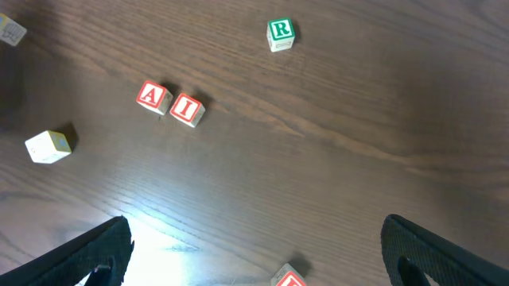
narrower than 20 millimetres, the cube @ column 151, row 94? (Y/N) N.
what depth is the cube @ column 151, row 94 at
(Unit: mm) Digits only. 325
